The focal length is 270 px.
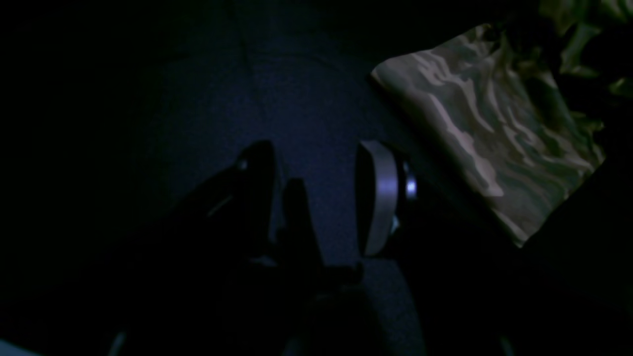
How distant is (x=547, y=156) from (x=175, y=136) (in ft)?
1.200

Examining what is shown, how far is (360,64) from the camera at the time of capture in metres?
0.302

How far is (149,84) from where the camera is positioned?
10.97 inches

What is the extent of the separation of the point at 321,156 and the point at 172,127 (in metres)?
0.148

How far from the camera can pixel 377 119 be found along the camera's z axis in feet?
0.911

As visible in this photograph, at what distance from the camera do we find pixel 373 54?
1.013 ft

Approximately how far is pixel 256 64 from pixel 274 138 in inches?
3.70

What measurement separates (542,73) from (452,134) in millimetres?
149

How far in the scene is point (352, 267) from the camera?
0.735 feet

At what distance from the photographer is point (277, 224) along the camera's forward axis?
0.233 meters

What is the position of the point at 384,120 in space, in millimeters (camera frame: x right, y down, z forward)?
(65, -62, 277)

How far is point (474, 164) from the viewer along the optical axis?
0.249 meters

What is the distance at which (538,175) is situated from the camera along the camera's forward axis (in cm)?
25.6

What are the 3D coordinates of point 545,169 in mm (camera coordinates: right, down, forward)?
(218, -11, 260)

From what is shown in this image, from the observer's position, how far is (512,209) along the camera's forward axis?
243 millimetres

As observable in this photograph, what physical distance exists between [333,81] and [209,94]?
0.430 feet

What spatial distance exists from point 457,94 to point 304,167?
0.560ft

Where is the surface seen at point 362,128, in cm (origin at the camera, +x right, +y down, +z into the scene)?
(4.1, -5.3, 27.3)
